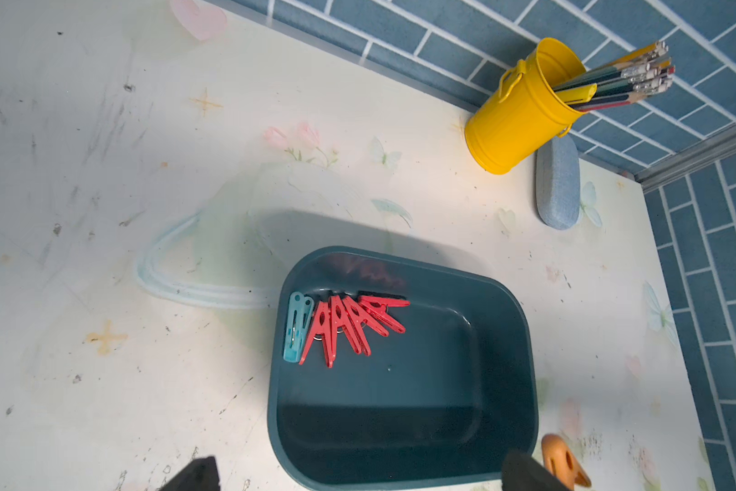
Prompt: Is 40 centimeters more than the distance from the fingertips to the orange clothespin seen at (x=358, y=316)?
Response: yep

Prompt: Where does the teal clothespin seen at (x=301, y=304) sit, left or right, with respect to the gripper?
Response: left

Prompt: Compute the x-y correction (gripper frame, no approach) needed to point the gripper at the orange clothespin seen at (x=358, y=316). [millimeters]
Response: left by 2 millimeters / down by 72 millimeters

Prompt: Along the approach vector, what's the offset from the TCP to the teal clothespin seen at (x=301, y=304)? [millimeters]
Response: 159 millimeters

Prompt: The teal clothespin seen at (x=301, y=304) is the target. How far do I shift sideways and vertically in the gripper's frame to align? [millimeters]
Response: left by 50 millimeters / down by 43 millimeters

